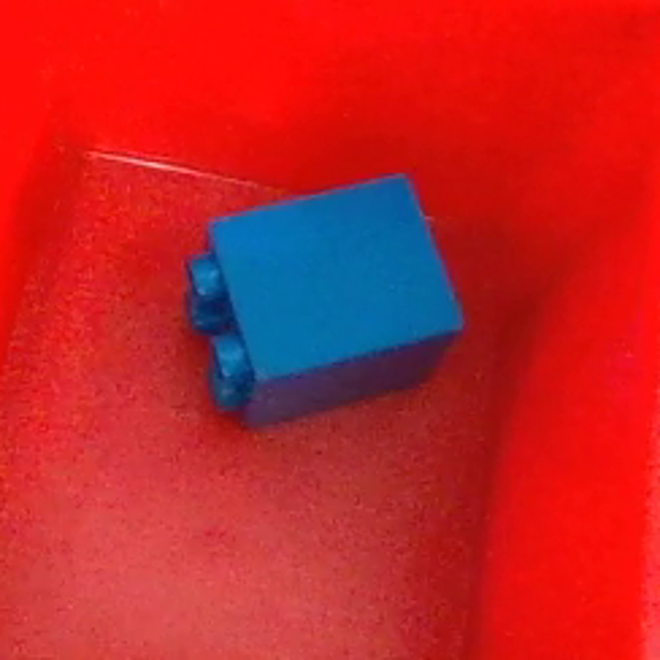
How far into the scene is the blue lego brick at (320, 296), counting from the camera in mm? Answer: 186 mm
Wider than 30 mm? I mean the blue lego brick at (320, 296). Answer: yep
